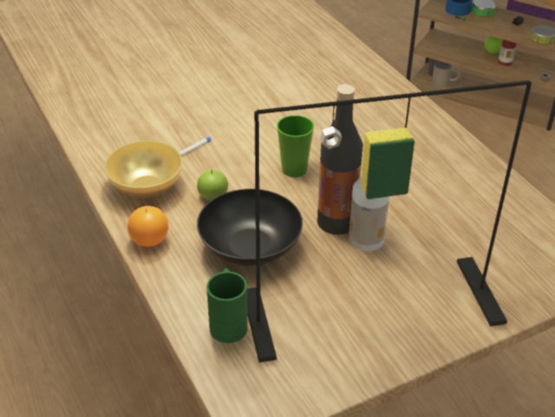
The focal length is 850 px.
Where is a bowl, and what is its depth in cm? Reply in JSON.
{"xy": [144, 168], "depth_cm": 175.1}
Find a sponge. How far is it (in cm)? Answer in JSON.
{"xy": [387, 162], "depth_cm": 122.2}
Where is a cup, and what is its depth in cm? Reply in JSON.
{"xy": [295, 143], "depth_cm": 168.2}
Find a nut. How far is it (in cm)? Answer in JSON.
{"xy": [328, 134], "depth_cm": 119.3}
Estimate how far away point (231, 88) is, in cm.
200.4
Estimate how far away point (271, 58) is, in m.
2.108
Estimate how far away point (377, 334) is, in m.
1.431
